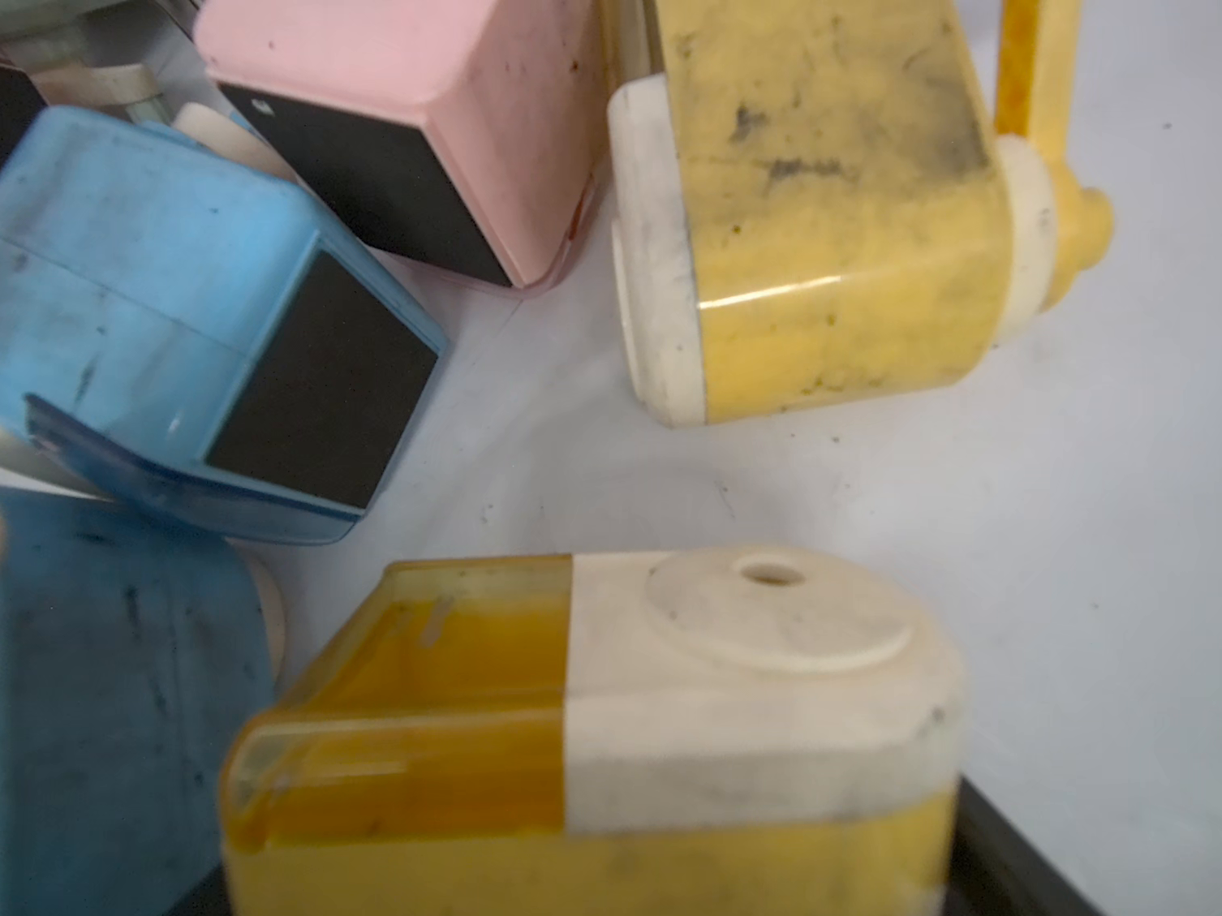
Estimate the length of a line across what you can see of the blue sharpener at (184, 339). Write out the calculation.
Physical span ≈ 5.4 cm
Edges: (113, 496), (260, 173)
Span in the image = √((260 − 113)² + (496 − 173)²) = 355 px
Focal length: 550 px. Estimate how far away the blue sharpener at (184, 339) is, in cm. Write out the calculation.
Depth = focal length × physical span / span in the image = 550 × 5.4 / 355 = 8.4 cm
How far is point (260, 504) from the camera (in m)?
0.099
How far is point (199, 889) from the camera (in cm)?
6.5
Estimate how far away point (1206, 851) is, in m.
0.093
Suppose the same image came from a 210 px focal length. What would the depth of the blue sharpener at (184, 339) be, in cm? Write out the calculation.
Depth = focal length × physical span / span in the image = 210 × 5.4 / 355 = 3.2 cm
